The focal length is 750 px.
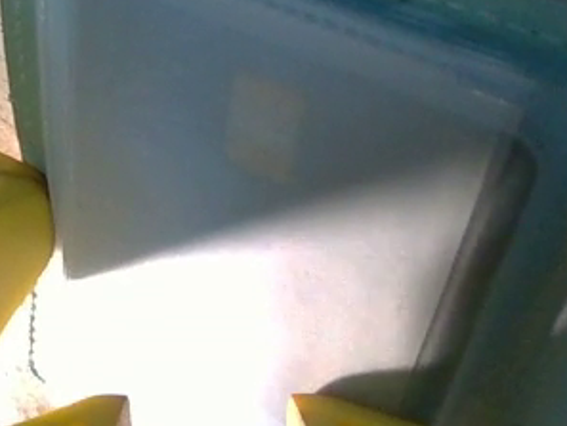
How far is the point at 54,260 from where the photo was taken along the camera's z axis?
122mm

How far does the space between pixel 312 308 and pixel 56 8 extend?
4.8 cm

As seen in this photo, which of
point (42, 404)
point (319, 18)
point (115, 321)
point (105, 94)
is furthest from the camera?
point (42, 404)

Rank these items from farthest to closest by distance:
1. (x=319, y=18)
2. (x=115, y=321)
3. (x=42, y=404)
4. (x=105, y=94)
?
(x=42, y=404) > (x=115, y=321) > (x=105, y=94) > (x=319, y=18)

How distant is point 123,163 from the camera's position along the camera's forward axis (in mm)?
96

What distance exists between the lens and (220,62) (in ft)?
0.259

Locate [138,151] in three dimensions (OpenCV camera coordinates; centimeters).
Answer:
(-1.8, -0.8, 9.3)

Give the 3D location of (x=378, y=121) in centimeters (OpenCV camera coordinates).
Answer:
(0.9, -0.9, 7.1)

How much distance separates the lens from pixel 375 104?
0.232ft

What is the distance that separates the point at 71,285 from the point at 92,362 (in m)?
0.014

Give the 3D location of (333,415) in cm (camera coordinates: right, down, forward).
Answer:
(0.5, 2.2, 8.5)

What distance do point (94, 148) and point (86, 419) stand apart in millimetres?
35

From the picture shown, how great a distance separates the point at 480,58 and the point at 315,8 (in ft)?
0.052

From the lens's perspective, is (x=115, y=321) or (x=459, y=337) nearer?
(x=459, y=337)

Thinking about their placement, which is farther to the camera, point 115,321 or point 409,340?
point 115,321

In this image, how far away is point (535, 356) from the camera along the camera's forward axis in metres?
0.077

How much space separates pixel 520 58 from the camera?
0.215 ft

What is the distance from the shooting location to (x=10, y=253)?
0.358 ft

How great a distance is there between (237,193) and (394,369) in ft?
0.083

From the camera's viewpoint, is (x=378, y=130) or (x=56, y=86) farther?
(x=56, y=86)

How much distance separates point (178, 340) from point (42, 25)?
0.153ft

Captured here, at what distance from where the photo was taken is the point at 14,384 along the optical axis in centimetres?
16.6

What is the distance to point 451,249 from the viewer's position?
73mm
